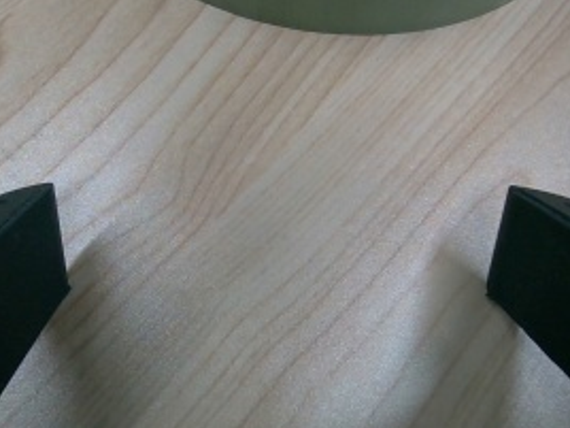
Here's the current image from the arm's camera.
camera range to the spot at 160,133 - 0.110 m
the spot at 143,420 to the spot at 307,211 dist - 0.054 m
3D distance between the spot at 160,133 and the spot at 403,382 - 0.076 m
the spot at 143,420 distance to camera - 0.085 m
